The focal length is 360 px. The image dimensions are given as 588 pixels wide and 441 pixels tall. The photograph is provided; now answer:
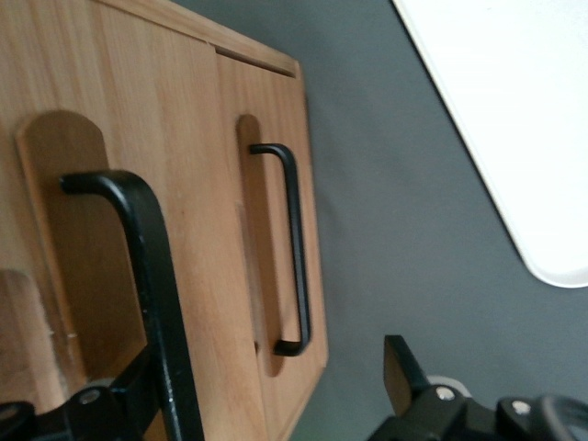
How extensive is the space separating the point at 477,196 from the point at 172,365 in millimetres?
303

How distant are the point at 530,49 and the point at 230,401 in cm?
35.2

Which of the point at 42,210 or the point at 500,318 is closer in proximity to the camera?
the point at 42,210

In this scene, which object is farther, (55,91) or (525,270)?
(525,270)

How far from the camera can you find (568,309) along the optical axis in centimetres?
32.1

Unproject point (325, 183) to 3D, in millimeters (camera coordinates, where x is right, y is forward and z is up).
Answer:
(30, 383, 41)

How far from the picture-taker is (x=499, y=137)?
310 millimetres

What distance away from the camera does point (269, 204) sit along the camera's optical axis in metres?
0.279

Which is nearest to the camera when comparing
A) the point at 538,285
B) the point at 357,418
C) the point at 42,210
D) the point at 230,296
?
the point at 42,210

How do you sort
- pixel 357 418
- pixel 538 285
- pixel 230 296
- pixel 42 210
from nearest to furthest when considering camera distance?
1. pixel 42 210
2. pixel 230 296
3. pixel 538 285
4. pixel 357 418

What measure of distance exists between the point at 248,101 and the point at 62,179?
157mm

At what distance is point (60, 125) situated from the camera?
125 mm

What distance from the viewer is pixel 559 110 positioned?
29.0 centimetres

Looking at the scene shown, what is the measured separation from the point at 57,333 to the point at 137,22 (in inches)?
5.35

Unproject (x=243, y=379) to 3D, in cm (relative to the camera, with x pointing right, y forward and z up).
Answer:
(-3.7, 24.0, -10.8)

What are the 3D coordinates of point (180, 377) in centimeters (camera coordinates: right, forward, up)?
(-4.3, 12.9, -5.7)

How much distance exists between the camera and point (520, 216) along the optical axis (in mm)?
318

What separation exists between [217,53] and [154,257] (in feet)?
0.506

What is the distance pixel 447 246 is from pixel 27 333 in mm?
334

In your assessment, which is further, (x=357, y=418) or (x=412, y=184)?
(x=357, y=418)

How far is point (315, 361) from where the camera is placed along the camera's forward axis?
0.393m

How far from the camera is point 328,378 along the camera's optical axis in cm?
44.3

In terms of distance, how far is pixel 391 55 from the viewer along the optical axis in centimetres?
32.8
